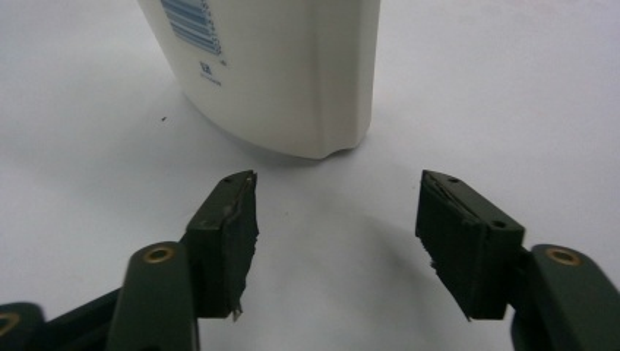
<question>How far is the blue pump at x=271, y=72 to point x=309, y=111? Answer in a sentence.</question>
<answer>Point x=309, y=111 lies at a distance from the blue pump at x=271, y=72 of about 1.9 centimeters.</answer>
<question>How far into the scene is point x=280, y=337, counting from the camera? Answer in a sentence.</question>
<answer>Point x=280, y=337 lies at roughly 10.7 centimeters from the camera.</answer>
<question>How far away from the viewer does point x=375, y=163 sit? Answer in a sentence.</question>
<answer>Seen from the camera, point x=375, y=163 lies at a depth of 13.9 centimeters.</answer>
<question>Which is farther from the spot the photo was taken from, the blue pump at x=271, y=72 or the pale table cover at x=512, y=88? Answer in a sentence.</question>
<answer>Comparing the pale table cover at x=512, y=88 and the blue pump at x=271, y=72, the more distant object is the pale table cover.</answer>
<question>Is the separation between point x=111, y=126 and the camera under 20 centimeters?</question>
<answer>Yes.</answer>
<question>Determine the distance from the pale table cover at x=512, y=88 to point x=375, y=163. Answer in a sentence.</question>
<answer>The Euclidean distance from the pale table cover at x=512, y=88 to point x=375, y=163 measures 8.4 centimeters.</answer>
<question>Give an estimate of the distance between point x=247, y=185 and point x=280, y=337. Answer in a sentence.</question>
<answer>The estimated distance from point x=280, y=337 to point x=247, y=185 is 5.6 centimeters.</answer>
